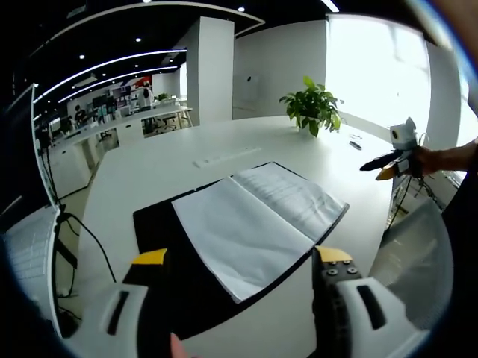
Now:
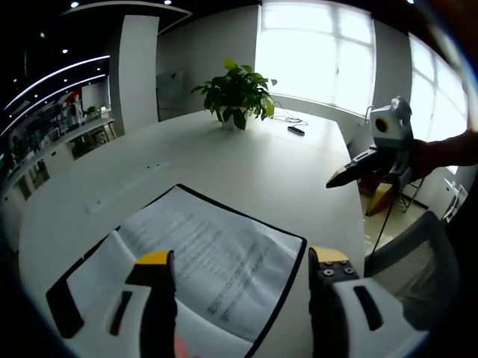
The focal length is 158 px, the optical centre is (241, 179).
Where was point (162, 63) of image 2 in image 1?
[237, 65]
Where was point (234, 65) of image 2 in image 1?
[312, 83]
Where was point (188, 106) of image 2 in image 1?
[260, 108]
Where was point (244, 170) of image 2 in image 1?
[316, 162]
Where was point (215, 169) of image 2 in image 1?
[296, 158]
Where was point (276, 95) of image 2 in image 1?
[343, 112]
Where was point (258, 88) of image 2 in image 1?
[330, 105]
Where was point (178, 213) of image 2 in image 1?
[275, 175]
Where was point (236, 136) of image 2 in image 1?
[309, 140]
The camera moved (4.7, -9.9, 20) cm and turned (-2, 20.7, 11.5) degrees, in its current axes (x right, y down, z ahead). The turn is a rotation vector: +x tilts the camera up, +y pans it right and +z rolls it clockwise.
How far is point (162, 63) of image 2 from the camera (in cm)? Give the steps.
Match in image 1: (237, 65)
Lens distortion: too large to triangulate
Depth by eye ≈ 241.8 cm
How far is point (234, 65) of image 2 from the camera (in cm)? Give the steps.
Match in image 1: (312, 83)
Lens distortion: too large to triangulate
Depth by eye ≈ 63.8 cm
